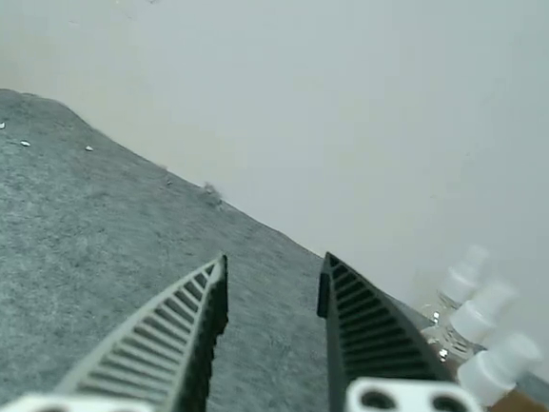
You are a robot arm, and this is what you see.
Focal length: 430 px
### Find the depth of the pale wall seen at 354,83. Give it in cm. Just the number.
44.2

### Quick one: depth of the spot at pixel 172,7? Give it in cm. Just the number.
47.5

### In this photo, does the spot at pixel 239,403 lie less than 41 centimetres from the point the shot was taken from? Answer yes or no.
Yes

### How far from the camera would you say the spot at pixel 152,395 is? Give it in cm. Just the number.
7.9

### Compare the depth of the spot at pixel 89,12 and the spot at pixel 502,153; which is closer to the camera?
spot at pixel 502,153

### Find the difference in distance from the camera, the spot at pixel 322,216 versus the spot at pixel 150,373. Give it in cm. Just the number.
42.0

